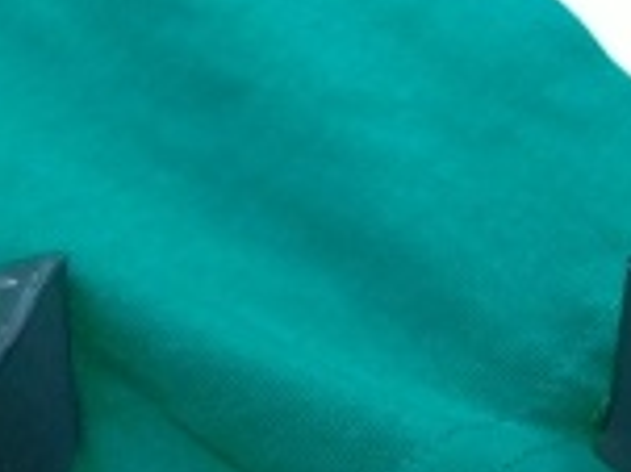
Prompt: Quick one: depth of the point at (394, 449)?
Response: 8.8 cm

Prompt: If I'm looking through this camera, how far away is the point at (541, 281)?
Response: 9.6 cm

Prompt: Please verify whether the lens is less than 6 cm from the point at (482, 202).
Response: No

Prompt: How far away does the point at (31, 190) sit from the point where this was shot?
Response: 9.8 cm

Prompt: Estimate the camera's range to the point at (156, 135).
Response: 10.2 cm

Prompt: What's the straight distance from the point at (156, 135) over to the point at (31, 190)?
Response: 1.5 cm

